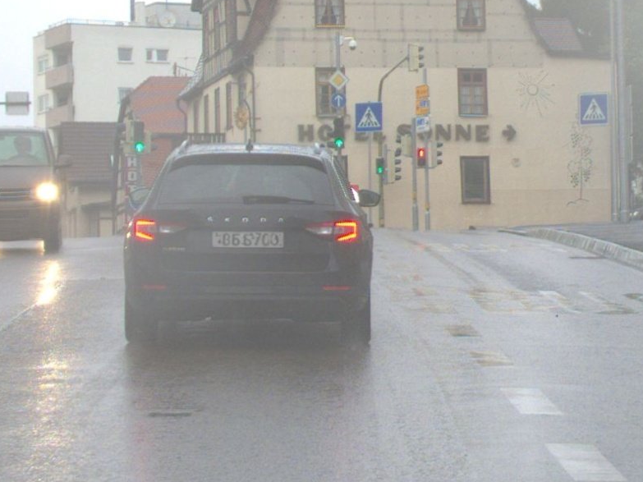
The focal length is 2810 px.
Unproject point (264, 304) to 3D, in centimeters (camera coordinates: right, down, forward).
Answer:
(-39, 43, 1927)

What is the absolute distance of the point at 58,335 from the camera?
839 inches

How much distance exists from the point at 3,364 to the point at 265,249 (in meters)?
1.91

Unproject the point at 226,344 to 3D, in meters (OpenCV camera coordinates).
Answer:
(-0.66, 0.71, 19.41)

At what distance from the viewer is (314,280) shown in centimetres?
1909

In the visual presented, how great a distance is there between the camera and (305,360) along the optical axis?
18535mm

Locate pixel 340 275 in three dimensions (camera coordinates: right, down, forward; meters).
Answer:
(0.13, 0.23, 19.13)

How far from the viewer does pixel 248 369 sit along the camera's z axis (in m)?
18.1

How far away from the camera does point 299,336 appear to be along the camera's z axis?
1935 cm

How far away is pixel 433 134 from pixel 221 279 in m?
60.2

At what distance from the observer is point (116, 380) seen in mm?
17356

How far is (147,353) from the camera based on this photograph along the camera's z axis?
1940cm

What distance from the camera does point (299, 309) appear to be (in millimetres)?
19261

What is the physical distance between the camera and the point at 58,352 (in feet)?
64.2
